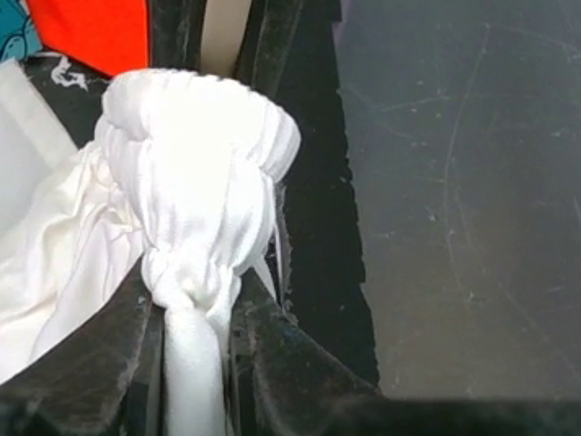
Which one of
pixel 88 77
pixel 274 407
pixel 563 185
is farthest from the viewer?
pixel 563 185

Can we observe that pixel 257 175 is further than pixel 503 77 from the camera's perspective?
No

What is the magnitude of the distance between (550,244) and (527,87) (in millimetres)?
114

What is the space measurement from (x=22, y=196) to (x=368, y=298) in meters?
0.215

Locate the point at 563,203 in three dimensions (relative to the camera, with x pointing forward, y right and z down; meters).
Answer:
(0.508, 0.186, -0.011)

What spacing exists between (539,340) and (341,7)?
256 mm

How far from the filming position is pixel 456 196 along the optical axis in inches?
19.00

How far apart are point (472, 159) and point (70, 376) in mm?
441

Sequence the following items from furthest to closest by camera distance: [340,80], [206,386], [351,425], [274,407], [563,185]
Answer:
[563,185] → [340,80] → [206,386] → [274,407] → [351,425]

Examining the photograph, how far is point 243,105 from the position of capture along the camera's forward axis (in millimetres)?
121

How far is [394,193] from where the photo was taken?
0.468m

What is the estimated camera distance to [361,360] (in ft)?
1.426

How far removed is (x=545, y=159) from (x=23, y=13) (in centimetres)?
36.2

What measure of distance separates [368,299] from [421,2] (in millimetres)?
220

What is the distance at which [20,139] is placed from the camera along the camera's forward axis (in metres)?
0.386

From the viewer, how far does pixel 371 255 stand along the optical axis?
452mm

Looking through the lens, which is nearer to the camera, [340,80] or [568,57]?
[340,80]

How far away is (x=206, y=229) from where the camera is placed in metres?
0.116

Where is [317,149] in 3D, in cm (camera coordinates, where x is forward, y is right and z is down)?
(45.8, 1.6, -4.4)

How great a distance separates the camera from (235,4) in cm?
11.4

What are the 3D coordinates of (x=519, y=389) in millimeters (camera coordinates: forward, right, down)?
(464, 141, 107)

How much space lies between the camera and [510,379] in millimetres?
464
